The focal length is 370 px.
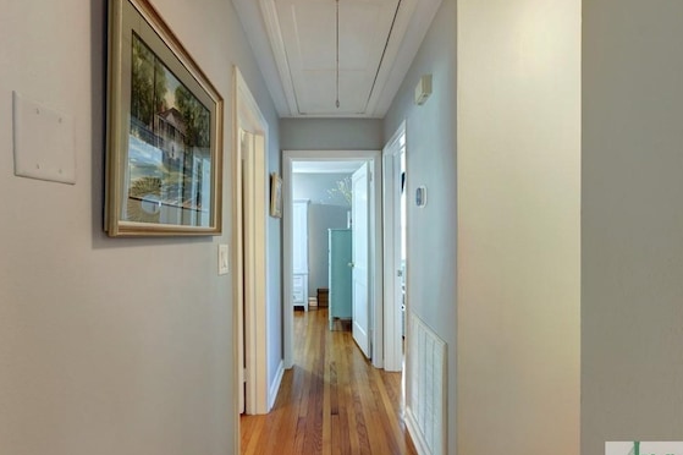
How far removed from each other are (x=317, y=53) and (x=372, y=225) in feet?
5.51

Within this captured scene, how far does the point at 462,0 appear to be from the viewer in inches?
61.2

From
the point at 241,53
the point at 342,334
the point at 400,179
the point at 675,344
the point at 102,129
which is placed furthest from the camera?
the point at 342,334

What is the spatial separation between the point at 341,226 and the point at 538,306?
4931 millimetres

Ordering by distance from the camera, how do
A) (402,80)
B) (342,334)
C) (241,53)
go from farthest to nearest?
(342,334), (402,80), (241,53)

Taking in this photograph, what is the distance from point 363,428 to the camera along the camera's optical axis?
2428 mm

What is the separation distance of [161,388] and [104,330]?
13.9 inches

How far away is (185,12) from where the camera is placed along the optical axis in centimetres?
115

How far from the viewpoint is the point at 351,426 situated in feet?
8.05

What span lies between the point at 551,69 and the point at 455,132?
472 mm

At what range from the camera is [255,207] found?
103 inches

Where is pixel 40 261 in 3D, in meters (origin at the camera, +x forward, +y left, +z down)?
(0.58, 0.47, 0.05)

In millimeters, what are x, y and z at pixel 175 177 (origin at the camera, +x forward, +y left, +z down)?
(1018, 454, -135)

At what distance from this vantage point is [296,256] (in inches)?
245

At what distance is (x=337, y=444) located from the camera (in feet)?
7.35

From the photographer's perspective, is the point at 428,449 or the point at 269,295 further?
the point at 269,295

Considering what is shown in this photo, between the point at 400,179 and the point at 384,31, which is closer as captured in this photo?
the point at 384,31

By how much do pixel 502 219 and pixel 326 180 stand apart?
5.01 meters

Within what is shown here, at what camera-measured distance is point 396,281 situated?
3.40 metres

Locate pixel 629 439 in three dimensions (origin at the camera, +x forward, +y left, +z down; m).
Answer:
(0.67, -0.52, 0.38)

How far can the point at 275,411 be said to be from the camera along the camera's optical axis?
8.71ft

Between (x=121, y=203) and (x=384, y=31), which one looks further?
(x=384, y=31)

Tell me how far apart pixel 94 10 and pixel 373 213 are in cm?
289
